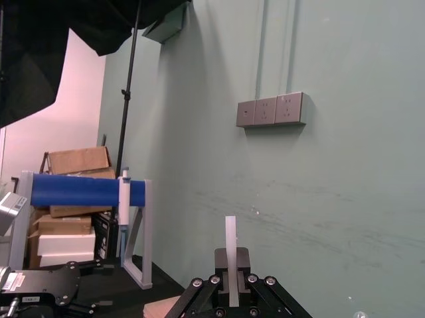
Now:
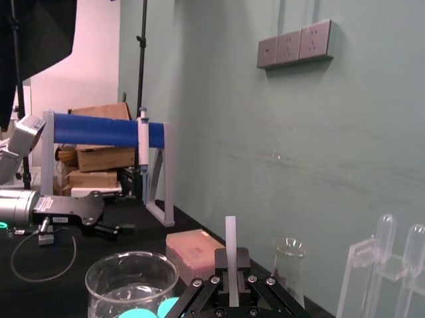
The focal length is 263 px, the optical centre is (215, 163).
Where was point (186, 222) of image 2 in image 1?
[164, 283]
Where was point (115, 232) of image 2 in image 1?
[91, 311]
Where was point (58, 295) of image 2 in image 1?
out of view
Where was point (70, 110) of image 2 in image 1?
[46, 153]
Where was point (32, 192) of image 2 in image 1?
[3, 269]
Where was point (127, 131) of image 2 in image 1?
[107, 190]
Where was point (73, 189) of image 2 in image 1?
[41, 237]
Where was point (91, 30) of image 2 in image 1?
[76, 74]
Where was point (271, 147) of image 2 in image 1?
[250, 202]
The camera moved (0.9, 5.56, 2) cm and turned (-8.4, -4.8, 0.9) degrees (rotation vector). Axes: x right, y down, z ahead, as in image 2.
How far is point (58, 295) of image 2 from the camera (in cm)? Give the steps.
In image 1: out of view, so can't triangulate
Depth by eye ≈ 39.5 cm
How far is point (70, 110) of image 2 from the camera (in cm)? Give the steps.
In image 1: (46, 153)
Lens distortion: small
Without the rotation = (46, 153) rotated by (8.4, 4.8, -0.9) degrees = (73, 118)
Disparity in y = 118 − 110 = 8 px, too small to triangulate
Depth by eye ≈ 170.1 cm
